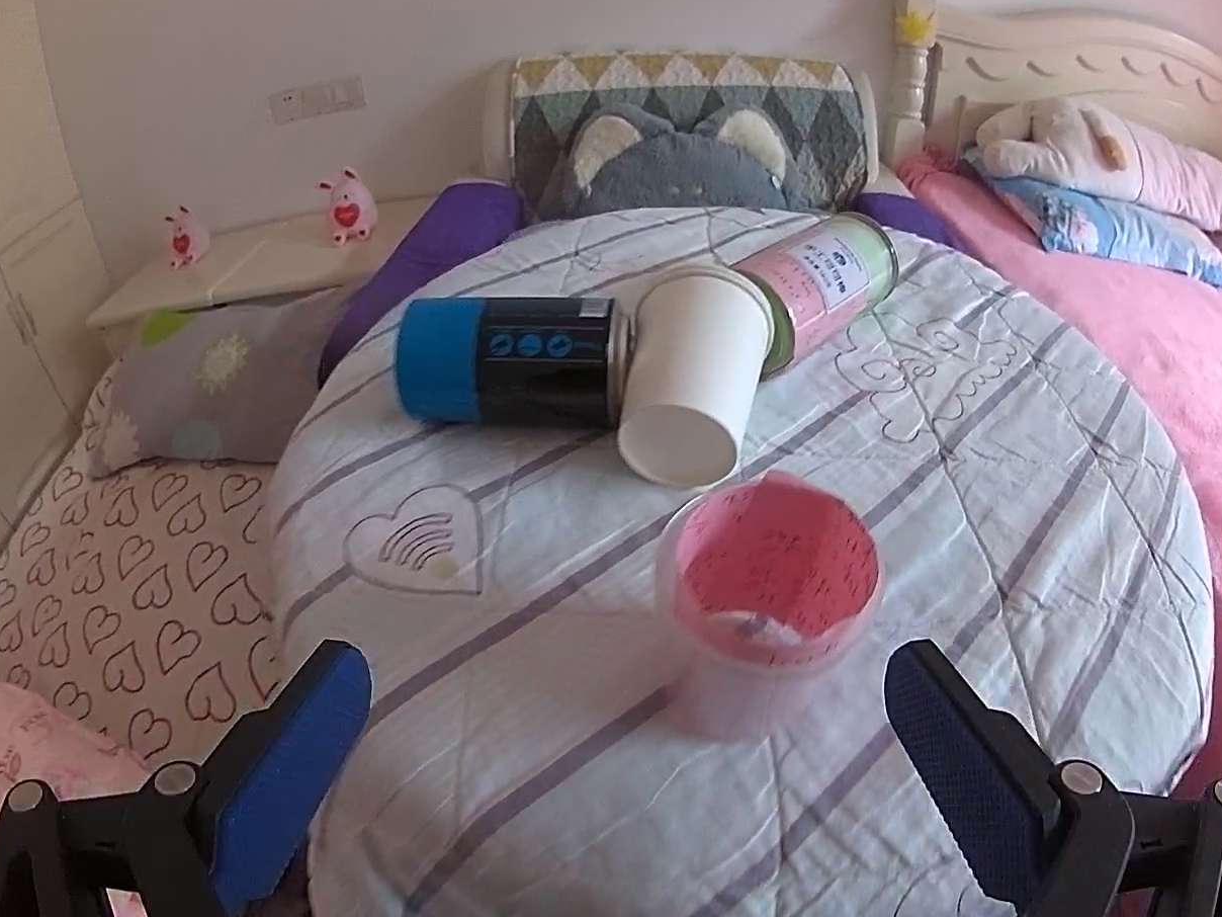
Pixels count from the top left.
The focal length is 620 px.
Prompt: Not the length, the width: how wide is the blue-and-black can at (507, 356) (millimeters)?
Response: 64 mm.

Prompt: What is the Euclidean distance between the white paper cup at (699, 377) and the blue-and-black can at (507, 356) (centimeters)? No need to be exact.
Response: 9 cm.

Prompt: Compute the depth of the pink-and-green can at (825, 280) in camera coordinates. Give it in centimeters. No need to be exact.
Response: 33 cm.

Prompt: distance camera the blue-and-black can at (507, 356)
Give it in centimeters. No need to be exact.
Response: 29 cm.

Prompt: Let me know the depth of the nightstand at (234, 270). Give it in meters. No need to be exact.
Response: 1.17 m.

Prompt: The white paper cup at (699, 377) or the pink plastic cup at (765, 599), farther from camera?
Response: The white paper cup.

